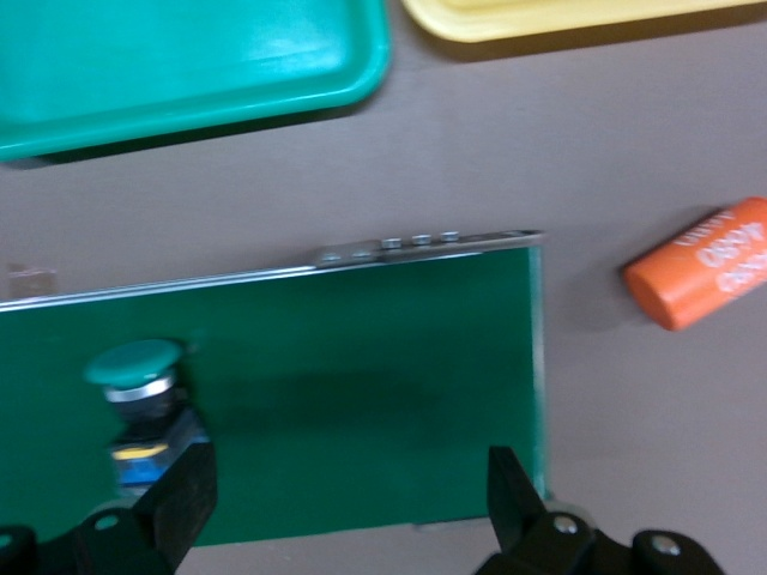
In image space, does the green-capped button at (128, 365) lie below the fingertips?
no
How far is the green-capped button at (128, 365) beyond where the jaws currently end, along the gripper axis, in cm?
5.6
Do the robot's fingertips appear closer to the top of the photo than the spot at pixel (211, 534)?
yes
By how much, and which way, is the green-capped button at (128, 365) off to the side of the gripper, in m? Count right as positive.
-0.110
